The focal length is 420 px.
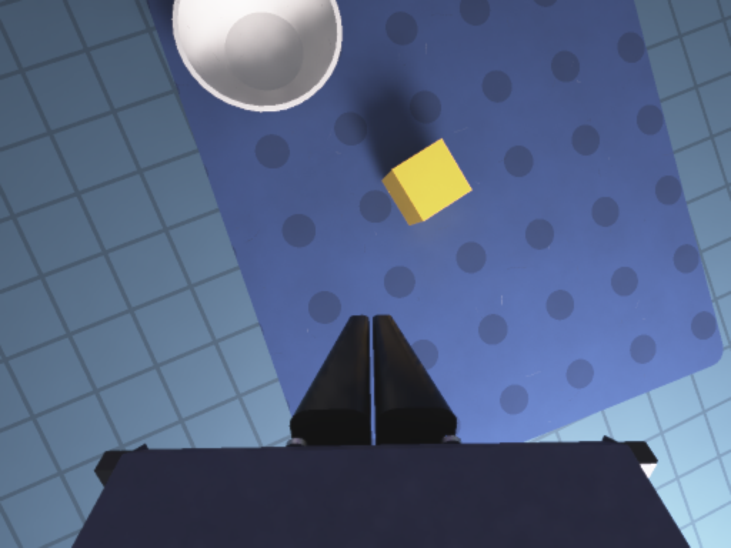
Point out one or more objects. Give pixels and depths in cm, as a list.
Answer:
- block (426, 183): 26.4 cm
- bowl (259, 49): 27.9 cm

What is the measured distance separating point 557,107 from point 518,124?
3.4 centimetres

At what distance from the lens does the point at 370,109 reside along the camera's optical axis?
29.5cm

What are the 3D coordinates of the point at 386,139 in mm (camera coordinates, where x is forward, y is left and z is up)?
(297, -15, 96)

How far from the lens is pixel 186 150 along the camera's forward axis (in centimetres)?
28.0

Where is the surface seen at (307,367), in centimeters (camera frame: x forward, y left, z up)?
(29.6, 4.1, -6.6)

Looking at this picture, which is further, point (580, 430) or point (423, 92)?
point (580, 430)

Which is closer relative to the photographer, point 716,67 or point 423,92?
point 423,92

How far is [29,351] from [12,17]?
0.697 ft

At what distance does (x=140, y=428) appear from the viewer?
0.926 ft

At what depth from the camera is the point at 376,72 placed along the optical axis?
29.5 centimetres

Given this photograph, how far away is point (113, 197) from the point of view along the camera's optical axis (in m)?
0.27

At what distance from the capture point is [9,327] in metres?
0.27

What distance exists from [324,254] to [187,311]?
10.1cm

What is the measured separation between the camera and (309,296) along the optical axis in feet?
0.96

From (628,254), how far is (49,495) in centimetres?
45.0

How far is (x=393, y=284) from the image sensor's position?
0.991 ft
